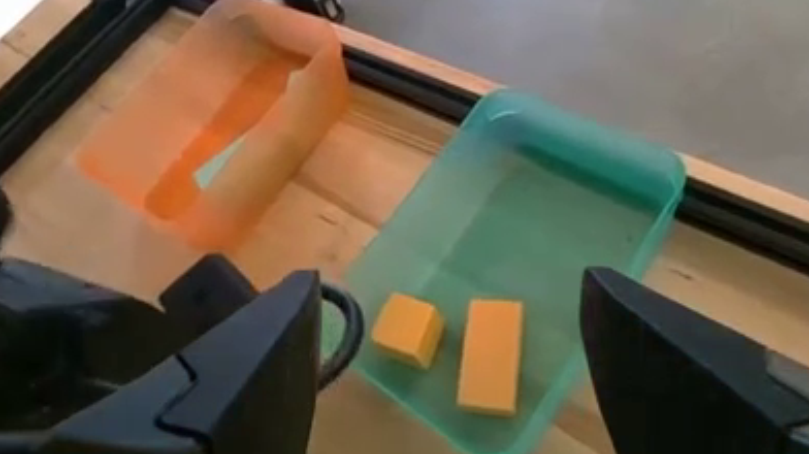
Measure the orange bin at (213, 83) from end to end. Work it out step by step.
Actual size: about 20.2 cm
Opposite edges: (144, 211), (307, 14)
Size in pixels = sqrt((307 - 144)^2 + (211 - 14)^2) = 256 px
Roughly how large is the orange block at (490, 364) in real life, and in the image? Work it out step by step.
Actual size: about 6.3 cm
Opposite edges: (485, 413), (498, 301)
Size in pixels = sqrt((498 - 485)^2 + (413 - 301)^2) = 113 px
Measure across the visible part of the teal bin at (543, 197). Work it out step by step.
Actual size: about 19.5 cm
Opposite edges: (411, 409), (590, 122)
Size in pixels = sqrt((590 - 411)^2 + (409 - 122)^2) = 338 px
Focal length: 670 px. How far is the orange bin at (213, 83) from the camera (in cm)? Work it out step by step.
Depth = focal length * actual size / size in pixels = 670 * 20.2 / 256 = 52.9 cm
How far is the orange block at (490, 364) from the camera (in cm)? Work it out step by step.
Depth = focal length * actual size / size in pixels = 670 * 6.3 / 113 = 37.4 cm
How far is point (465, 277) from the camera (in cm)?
42.0
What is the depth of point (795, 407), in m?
0.06
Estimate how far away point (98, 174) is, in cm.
50.0
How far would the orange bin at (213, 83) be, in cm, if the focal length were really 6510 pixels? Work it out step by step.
Depth = focal length * actual size / size in pixels = 6510 * 20.2 / 256 = 513.7 cm
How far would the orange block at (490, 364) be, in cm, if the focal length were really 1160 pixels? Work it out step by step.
Depth = focal length * actual size / size in pixels = 1160 * 6.3 / 113 = 64.7 cm
